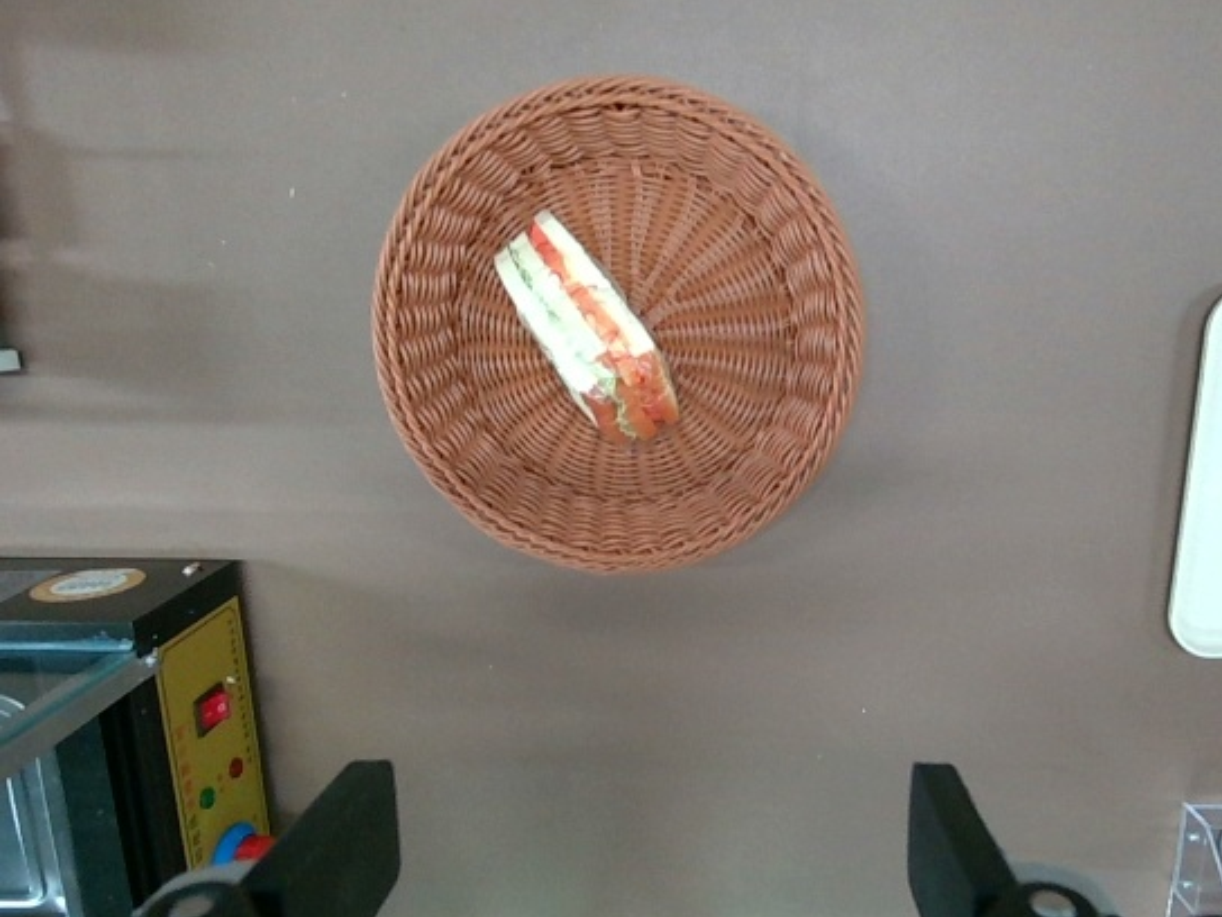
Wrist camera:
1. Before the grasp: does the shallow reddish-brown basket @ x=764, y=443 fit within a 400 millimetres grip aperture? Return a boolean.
true
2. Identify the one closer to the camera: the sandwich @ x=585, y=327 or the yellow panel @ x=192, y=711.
the sandwich
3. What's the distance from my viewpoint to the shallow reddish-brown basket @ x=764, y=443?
567 millimetres
